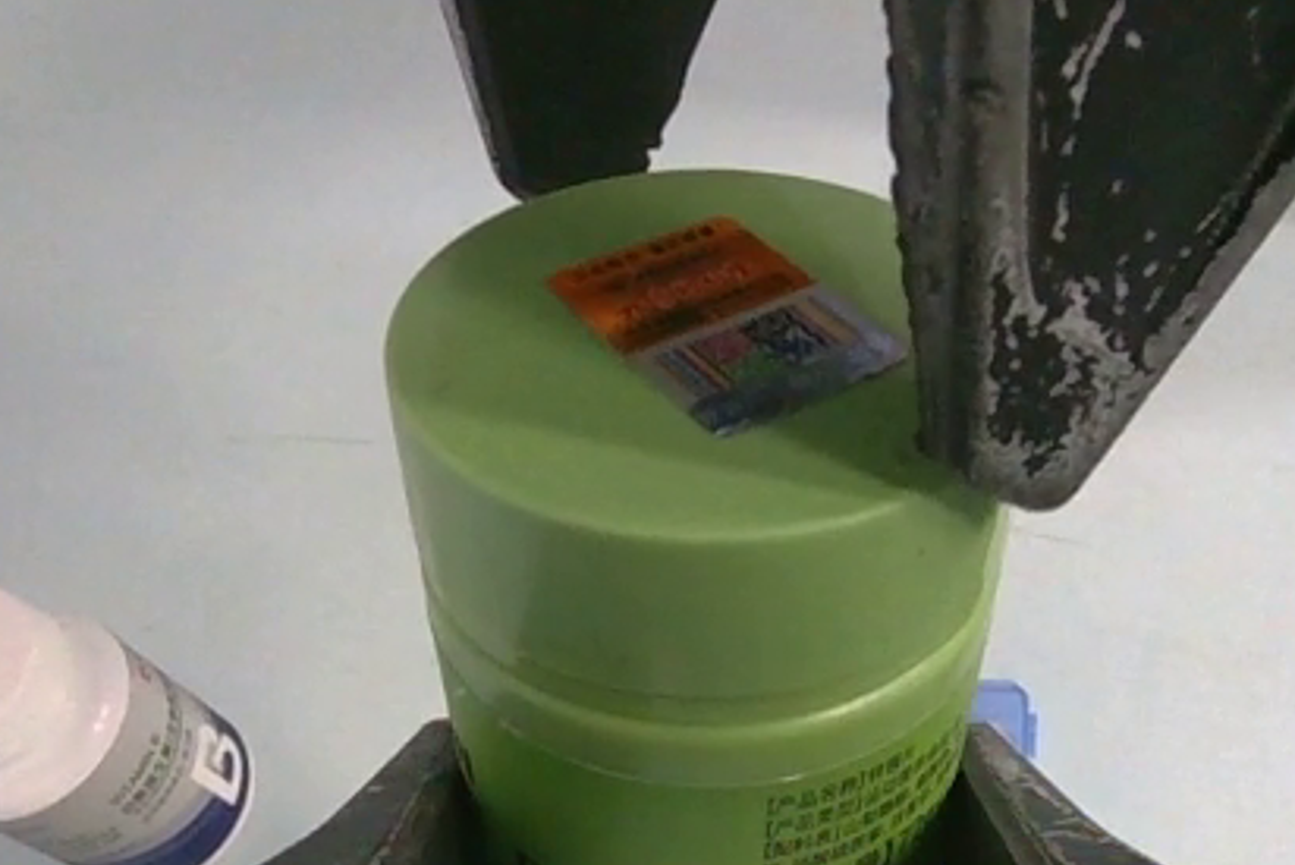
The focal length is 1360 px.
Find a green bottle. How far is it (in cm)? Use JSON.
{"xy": [708, 561], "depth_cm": 8.7}
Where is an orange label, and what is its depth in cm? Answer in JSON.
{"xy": [689, 278], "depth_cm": 10.6}
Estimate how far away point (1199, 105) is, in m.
0.07
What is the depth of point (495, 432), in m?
0.09
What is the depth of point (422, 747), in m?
0.13
